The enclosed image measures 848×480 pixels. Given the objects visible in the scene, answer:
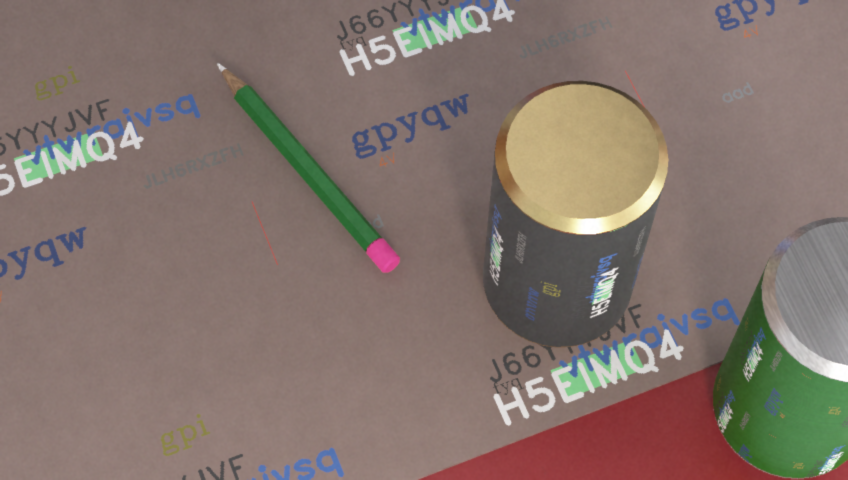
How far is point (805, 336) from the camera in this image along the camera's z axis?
628 millimetres

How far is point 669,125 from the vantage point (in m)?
0.804

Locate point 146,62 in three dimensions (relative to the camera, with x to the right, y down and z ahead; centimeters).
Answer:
(-13.0, -8.3, 81.6)

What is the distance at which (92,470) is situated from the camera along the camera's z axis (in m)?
0.731

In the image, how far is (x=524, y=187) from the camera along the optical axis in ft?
2.142

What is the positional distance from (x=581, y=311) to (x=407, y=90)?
15.4 cm

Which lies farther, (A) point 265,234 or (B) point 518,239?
(A) point 265,234

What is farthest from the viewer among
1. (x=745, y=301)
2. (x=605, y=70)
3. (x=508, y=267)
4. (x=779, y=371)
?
(x=605, y=70)

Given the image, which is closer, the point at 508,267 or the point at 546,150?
the point at 546,150

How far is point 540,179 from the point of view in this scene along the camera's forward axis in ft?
2.147

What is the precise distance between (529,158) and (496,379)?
130 millimetres

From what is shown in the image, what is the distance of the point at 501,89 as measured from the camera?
81.2cm

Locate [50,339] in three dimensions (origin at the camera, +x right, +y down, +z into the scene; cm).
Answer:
(-16.2, 4.3, 75.6)

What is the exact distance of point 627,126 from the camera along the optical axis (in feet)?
2.180

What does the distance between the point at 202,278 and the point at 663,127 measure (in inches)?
8.74

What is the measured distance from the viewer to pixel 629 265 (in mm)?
697

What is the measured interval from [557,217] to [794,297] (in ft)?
0.299
